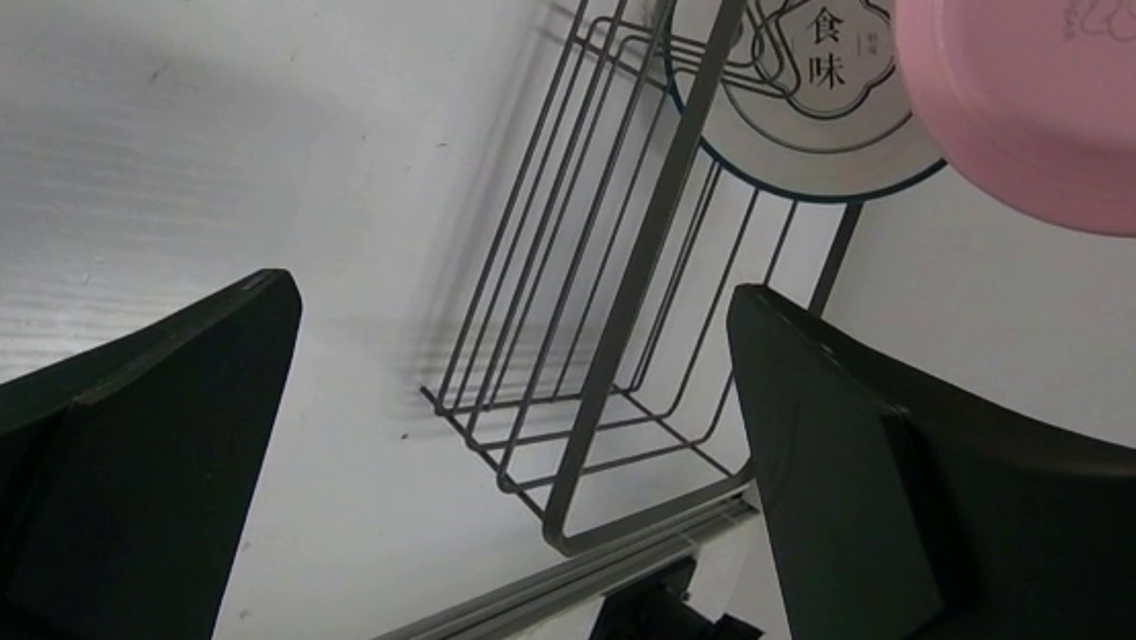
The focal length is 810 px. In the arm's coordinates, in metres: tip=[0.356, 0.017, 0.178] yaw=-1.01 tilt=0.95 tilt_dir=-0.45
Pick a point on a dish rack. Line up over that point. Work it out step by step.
Dish rack: pixel (603, 394)
Where the gripper would land: (108, 105)
Error right in the picture ≈ 0.117 m
Error up in the picture ≈ -0.124 m
Picture right, in the arm's axes = (cos(yaw), sin(yaw)) = (cos(-1.01), sin(-1.01)) = (0.532, -0.847)
Picture up, in the arm's axes = (-sin(yaw), cos(yaw)) = (0.847, 0.532)
Move = error right × picture right + error up × picture up = 0.117 × (0.532, -0.847) + (-0.124) × (0.847, 0.532) = (-0.043, -0.165) m
Target = tip + move = (0.356, 0.017) + (-0.043, -0.165) = (0.313, -0.148) m
Distance to move = √((-0.043)² + (-0.165)²) = 0.171 m
Lined up before the move (within 0.02 m)? 0.171 ≥ 0.02, so no
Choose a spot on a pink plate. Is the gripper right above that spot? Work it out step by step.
Pink plate: pixel (1044, 19)
Where the gripper would land: (108, 105)
Error right in the picture ≈ 0.328 m
Error up in the picture ≈ 0.002 m
Picture right, in the arm's axes = (cos(yaw), sin(yaw)) = (cos(-1.01), sin(-1.01)) = (0.532, -0.847)
Picture up, in the arm's axes = (-sin(yaw), cos(yaw)) = (0.847, 0.532)
Move = error right × picture right + error up × picture up = 0.328 × (0.532, -0.847) + 0.002 × (0.847, 0.532) = (0.176, -0.277) m
Target = tip + move = (0.356, 0.017) + (0.176, -0.277) = (0.532, -0.260) m
Distance to move = √(0.176² + (-0.277)²) = 0.328 m
Lined up (within 0.02 m)? 0.328 ≥ 0.02, so no
